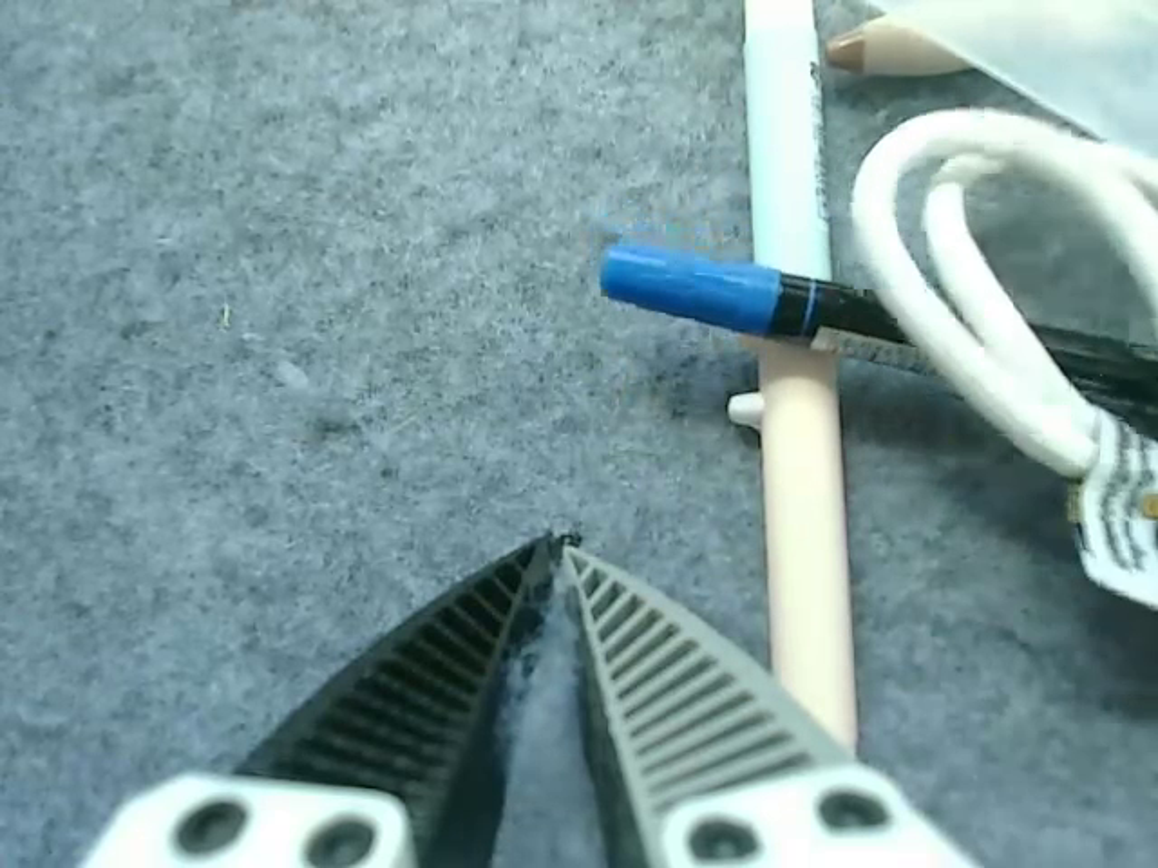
**What's the depth to the beige pen at (882, 46) in inches?**
5.4 in.

**How long is the blue cap at (733, 297) please in inches?**
1.0 in.

**Please report the distance between the lens and the paper tag at (1115, 498). (Unit: inches)**
4.2 in.

